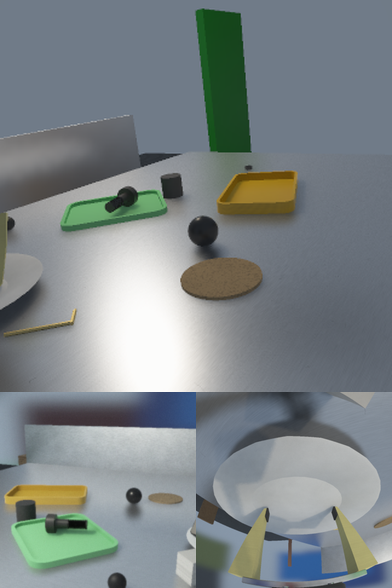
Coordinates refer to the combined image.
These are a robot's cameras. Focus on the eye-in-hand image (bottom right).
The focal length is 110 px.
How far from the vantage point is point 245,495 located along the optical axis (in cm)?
11.6

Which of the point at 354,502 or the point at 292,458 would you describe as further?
the point at 354,502

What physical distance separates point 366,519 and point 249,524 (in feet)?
0.825

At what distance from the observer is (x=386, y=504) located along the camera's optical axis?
15.0cm

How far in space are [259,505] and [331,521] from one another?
119mm

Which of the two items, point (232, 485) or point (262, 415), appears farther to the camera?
point (232, 485)

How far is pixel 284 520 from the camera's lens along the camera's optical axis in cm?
18.4

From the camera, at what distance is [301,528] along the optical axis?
0.199m

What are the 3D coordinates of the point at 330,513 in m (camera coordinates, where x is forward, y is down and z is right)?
(0.157, 0.035, 0.056)

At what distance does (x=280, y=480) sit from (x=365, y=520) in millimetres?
226

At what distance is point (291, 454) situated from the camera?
0.212 feet

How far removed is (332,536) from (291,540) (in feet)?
8.643

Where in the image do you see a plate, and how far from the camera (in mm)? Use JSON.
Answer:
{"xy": [296, 484], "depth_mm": 104}

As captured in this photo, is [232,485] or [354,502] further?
[354,502]

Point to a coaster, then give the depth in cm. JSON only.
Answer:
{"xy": [386, 520], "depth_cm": 22.2}

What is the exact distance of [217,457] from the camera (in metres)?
0.079

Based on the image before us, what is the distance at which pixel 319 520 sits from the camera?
17.9 cm

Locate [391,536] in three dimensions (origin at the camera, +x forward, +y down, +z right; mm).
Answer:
(409, 271, 569)

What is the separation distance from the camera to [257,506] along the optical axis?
143 mm
